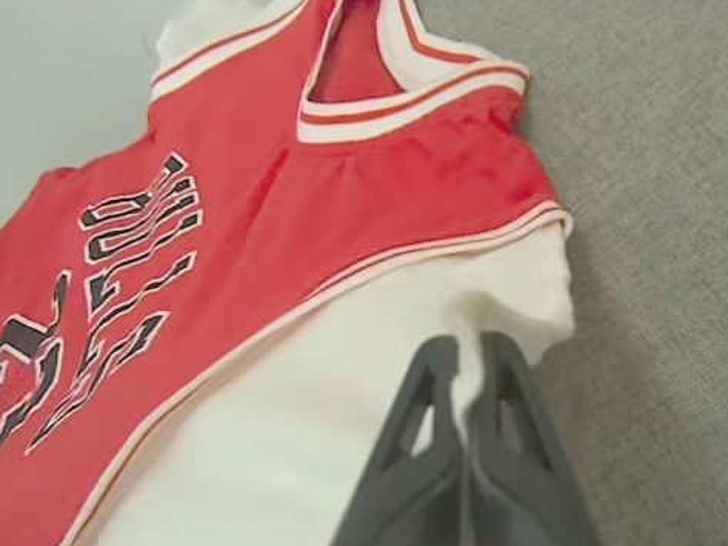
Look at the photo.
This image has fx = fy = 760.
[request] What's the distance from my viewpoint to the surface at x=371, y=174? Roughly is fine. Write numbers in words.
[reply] ten inches
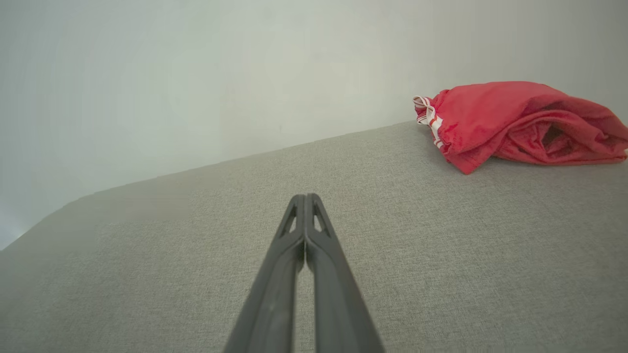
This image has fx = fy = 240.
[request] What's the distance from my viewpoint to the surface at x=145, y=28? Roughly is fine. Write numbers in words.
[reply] twenty inches
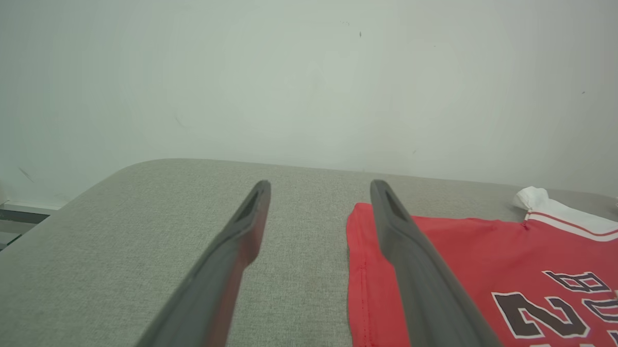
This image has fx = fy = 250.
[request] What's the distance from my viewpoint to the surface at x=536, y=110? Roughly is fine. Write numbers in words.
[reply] twenty-two inches
